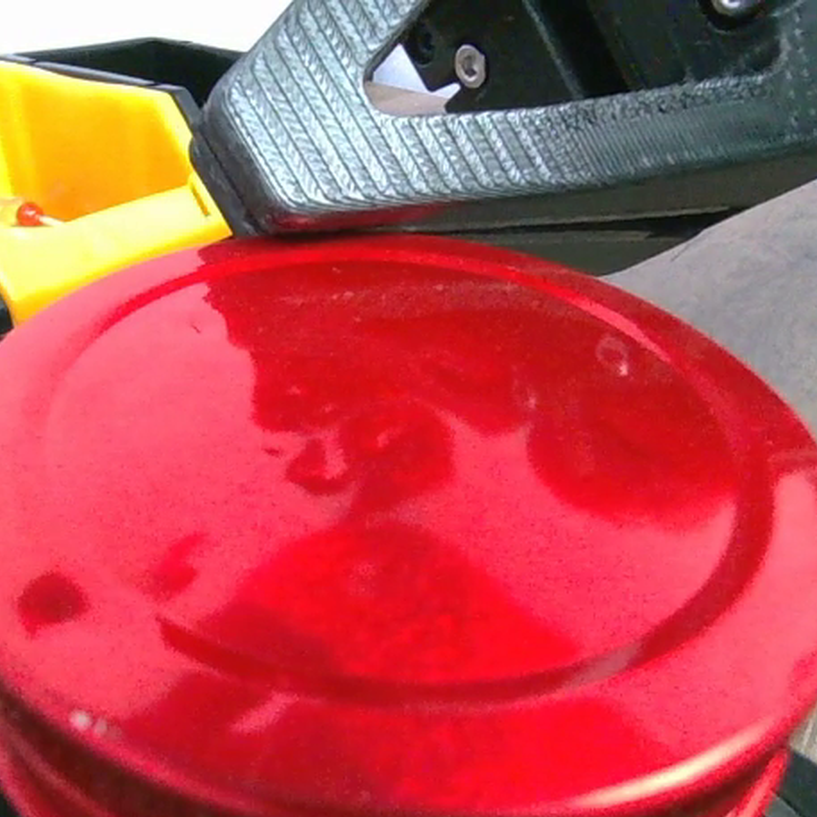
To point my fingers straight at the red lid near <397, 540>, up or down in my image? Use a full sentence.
As shown by the wrist cam, the gripper reaches the red lid near <397, 540> in aim by moving up.
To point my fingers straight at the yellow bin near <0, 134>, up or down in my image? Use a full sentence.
As shown by the wrist cam, the gripper reaches the yellow bin near <0, 134> in aim by moving up.
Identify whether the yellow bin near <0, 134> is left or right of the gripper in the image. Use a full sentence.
To bring the tool in line with the yellow bin near <0, 134>, nudge it left.
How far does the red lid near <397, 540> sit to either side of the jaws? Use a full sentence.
For the fingers to line up with the red lid near <397, 540>, the hand should shift 3 millimeters right.
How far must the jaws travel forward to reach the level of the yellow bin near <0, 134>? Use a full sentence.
The gripper's remaining advance to be level with the yellow bin near <0, 134> is 361 millimeters.
